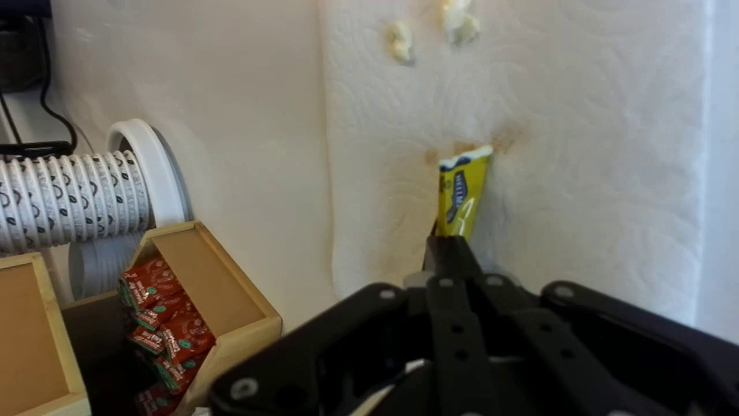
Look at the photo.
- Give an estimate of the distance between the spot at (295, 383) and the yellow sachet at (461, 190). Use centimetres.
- 9.8cm
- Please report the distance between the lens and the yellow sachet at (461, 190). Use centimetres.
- 16.0cm
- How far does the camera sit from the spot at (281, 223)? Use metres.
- 0.307m
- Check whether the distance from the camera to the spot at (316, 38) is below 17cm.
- No
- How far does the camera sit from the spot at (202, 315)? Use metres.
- 0.331m
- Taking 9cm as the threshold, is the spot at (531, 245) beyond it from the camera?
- Yes
